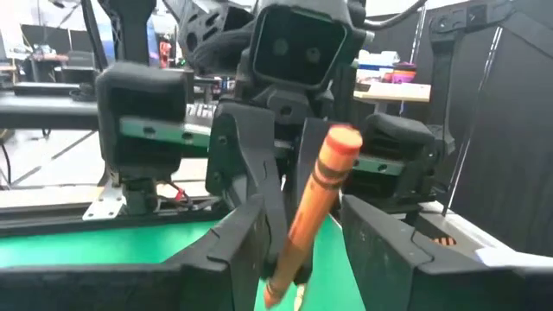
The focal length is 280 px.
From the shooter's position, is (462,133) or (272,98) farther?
(462,133)

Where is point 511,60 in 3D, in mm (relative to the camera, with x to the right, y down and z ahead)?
(1640, -687, 1956)

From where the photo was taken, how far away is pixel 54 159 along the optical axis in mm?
2943

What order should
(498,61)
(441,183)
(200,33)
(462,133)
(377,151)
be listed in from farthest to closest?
(462,133), (498,61), (441,183), (200,33), (377,151)

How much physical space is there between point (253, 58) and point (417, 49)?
281.6cm

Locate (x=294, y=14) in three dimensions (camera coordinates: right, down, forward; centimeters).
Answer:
(0.8, -7.1, 13.8)

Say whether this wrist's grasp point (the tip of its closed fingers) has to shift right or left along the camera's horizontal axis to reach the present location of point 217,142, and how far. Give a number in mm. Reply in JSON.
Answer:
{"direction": "left", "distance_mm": 42}

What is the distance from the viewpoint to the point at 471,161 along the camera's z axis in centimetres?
225.1

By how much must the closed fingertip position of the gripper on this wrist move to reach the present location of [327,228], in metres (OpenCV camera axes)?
(0.080, 0.111, 0.409)

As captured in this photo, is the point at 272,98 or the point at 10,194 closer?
the point at 272,98

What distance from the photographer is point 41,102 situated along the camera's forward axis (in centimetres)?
74.8

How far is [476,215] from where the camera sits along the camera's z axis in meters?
2.250

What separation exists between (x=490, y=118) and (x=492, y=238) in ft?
2.992

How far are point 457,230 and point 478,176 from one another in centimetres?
46.1

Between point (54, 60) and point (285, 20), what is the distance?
5.965m

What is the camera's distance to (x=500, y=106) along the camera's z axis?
203.4 centimetres

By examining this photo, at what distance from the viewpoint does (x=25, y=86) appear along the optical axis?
0.821 meters

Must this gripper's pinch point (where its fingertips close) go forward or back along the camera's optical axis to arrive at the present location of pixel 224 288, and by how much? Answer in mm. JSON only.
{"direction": "back", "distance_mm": 57}

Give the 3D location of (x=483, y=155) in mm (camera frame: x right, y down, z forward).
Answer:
(1600, -23, 2169)

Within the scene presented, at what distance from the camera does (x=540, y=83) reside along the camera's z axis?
1830mm

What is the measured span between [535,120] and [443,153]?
188.3 centimetres

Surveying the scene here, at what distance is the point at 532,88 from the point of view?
73.39 inches

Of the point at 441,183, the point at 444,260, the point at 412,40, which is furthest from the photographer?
the point at 412,40

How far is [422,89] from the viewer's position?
2.094 meters

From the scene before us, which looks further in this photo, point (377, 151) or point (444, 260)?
point (377, 151)

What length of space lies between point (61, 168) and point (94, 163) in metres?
0.281

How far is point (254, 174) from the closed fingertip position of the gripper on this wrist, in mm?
29
